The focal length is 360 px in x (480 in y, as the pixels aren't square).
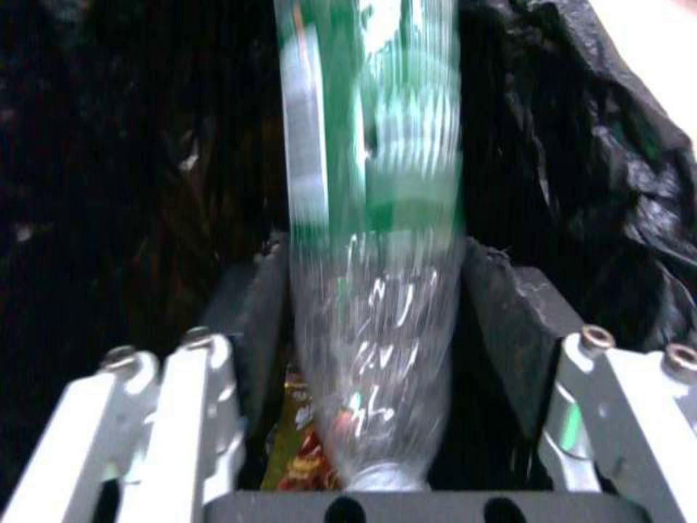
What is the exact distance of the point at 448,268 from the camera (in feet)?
0.367

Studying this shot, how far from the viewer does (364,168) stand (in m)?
0.106

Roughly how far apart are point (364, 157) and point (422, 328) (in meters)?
0.043

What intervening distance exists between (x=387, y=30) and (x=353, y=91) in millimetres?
16

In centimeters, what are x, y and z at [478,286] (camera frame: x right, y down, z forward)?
(4.1, 0.6, 11.2)

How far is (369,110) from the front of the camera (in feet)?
0.345

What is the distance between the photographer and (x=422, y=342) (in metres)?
0.110

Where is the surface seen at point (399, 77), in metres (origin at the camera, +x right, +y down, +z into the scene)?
(0.015, -0.041, 0.105)

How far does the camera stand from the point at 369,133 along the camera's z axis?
4.17 inches

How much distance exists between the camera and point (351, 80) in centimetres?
10.5

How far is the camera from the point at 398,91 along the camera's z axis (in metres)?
0.105

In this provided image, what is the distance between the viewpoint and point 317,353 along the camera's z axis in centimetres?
11.1

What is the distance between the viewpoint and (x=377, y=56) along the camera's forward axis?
10.3 cm

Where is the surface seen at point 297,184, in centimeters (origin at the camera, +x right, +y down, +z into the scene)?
(-1.6, -1.8, 11.1)
